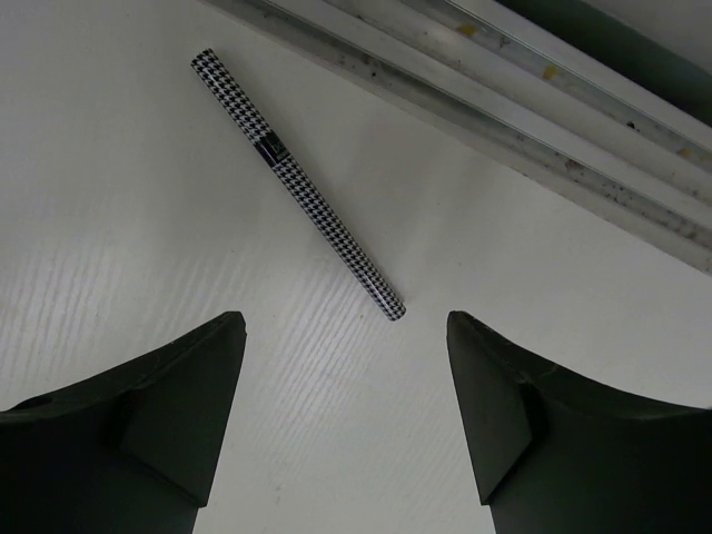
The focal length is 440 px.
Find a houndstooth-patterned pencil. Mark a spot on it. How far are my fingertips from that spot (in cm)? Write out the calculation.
Where the fingertips would meet: at (342, 320), depth ≈ 14.9 cm
Houndstooth-patterned pencil: at (206, 63), depth ≈ 15.3 cm
Ahead = object depth − fingertip depth = 15.3 − 14.9 = 0.4 cm
Right of the fingertips ≈ -4.8 cm
Down from the fingertips ≈ -9.0 cm
Total distance = √(ahead² + right² + down²) = √(0.4² + (-4.8)² + (-9.0)²) = 10.2 cm
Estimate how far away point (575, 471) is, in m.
0.061
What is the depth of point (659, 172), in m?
0.228
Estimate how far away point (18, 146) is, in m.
0.163
